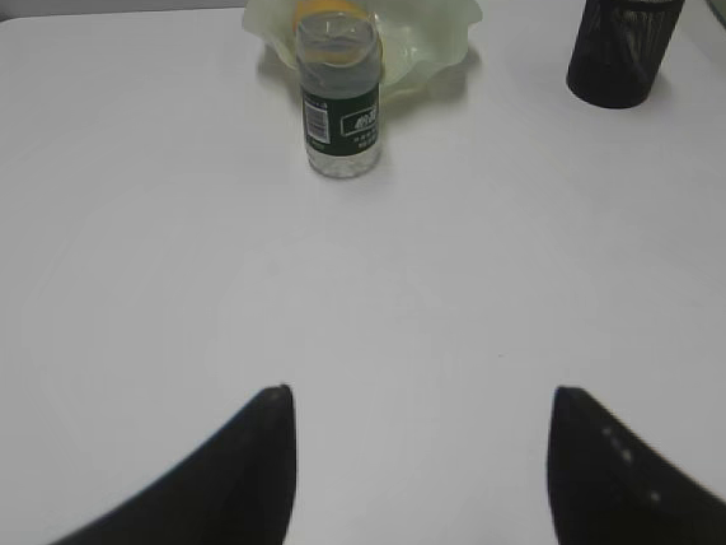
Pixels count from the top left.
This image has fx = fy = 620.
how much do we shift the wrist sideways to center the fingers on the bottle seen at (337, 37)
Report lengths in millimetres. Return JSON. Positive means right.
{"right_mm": -52}

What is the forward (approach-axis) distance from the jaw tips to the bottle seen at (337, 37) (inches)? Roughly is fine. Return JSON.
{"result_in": 14}

